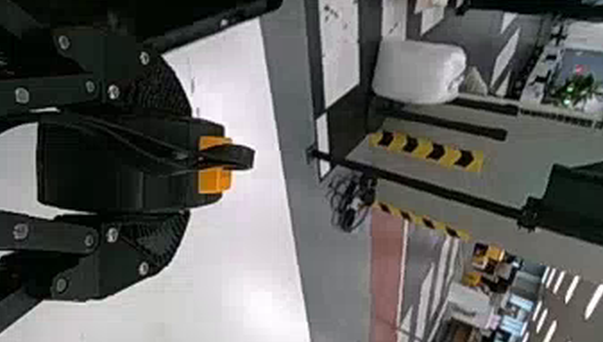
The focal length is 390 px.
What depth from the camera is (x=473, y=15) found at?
14.488 ft

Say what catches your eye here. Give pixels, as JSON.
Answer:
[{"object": "black strap", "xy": [240, 158]}]

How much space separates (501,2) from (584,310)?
586.4cm

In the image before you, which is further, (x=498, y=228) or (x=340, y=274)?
(x=340, y=274)

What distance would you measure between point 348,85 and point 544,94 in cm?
895.5

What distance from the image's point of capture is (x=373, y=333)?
4.533 metres

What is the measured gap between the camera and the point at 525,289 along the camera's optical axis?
9.862 m

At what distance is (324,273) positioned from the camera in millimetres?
2907

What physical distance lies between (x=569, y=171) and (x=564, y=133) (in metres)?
1.184

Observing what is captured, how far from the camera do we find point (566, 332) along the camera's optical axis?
23.600ft

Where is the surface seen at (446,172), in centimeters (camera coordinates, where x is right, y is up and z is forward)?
(99.9, -1.2, 263.6)

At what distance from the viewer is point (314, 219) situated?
251.3 cm

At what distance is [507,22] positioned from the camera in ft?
19.986

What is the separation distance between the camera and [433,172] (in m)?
2.680

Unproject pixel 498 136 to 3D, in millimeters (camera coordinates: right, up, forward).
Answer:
(1190, 206, 2291)

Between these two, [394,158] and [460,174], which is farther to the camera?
[394,158]

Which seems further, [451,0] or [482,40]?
[482,40]

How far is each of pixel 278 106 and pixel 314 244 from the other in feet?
3.672
